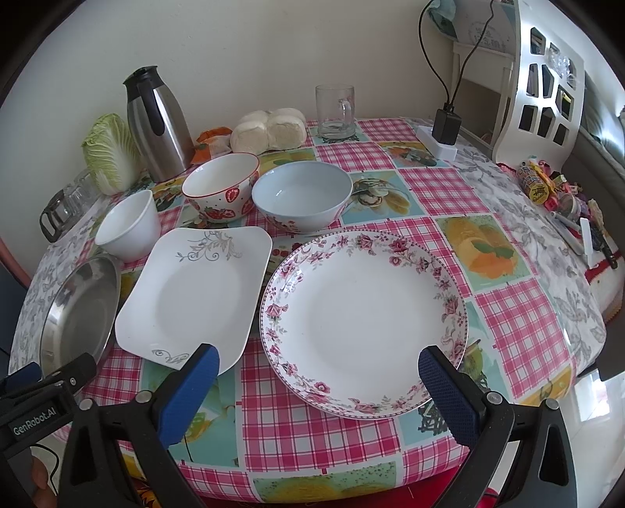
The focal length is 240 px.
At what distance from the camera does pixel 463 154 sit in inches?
16.21

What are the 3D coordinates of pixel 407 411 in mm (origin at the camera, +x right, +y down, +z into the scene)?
(63, 95, 141)

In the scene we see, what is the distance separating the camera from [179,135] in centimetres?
39.4

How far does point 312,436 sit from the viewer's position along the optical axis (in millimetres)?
159

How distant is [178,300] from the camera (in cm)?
23.9

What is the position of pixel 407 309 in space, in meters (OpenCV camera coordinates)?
(0.086, 0.032, 0.217)

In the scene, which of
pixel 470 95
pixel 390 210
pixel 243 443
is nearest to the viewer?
pixel 243 443

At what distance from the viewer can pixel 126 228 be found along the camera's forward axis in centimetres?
31.4

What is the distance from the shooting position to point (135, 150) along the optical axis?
40.9 cm

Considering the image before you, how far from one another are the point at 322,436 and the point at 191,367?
0.132m

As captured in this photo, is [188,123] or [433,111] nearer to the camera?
[188,123]

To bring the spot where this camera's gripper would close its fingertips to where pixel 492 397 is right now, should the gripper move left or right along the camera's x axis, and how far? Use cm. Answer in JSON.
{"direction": "right", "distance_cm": 6.0}

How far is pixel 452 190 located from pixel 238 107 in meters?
0.557

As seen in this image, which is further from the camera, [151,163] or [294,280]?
[151,163]

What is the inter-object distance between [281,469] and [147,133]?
1.921 ft

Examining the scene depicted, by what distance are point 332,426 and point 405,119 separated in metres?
0.682

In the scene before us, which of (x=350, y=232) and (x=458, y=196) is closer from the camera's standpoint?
(x=350, y=232)

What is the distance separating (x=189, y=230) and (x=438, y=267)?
293 millimetres

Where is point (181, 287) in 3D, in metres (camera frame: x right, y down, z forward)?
(-0.158, 0.013, 0.250)

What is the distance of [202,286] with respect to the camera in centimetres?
24.9

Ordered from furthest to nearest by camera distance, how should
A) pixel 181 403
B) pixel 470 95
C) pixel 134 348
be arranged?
pixel 470 95
pixel 134 348
pixel 181 403

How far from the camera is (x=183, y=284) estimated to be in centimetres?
25.2

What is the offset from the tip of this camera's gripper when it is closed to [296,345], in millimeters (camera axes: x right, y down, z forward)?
(-19, 23, 71)

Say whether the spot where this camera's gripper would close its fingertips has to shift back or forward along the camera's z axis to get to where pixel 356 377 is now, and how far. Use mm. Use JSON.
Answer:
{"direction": "forward", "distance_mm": 55}

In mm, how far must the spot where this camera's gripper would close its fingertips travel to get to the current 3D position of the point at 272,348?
69

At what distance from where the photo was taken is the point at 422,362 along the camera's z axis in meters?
0.099

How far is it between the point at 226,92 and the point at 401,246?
594 millimetres
